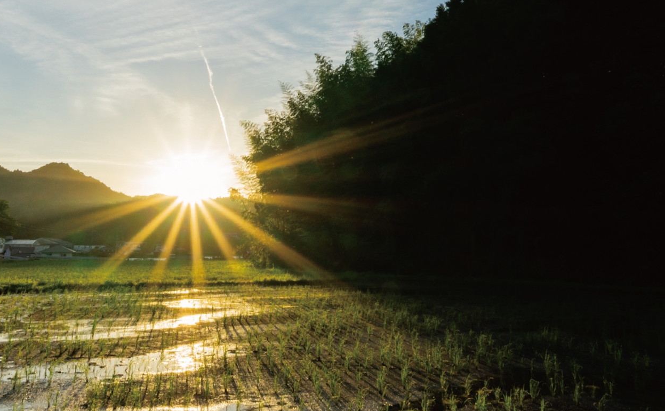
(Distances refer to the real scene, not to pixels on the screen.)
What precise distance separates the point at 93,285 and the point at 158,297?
3.86 metres

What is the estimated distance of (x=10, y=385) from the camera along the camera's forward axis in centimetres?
678

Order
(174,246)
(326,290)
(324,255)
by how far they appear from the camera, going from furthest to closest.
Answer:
1. (174,246)
2. (324,255)
3. (326,290)

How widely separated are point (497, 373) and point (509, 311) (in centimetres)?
658

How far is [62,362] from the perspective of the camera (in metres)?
8.05

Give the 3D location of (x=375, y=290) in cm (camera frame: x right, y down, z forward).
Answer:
(161, 311, 1933)

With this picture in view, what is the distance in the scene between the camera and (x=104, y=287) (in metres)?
18.7

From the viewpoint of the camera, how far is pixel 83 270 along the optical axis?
2934cm

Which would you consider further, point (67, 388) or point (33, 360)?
point (33, 360)

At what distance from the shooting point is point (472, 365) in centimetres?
794

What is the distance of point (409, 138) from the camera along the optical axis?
28044 mm

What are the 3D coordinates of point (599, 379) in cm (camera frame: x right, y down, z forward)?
(369, 240, 721)

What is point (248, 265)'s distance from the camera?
38174 mm

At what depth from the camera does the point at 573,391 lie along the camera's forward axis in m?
6.64

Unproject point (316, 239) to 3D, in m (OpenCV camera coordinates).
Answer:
(-0.85, 2.02, 31.64)

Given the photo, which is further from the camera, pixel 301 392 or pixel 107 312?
pixel 107 312

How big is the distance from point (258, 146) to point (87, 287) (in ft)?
69.4

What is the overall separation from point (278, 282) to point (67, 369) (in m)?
14.1

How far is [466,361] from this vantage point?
820 centimetres

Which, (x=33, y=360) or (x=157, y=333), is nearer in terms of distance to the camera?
(x=33, y=360)

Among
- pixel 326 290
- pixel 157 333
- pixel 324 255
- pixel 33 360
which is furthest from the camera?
pixel 324 255

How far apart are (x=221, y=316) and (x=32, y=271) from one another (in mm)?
18216

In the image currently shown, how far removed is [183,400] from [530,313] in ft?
31.8
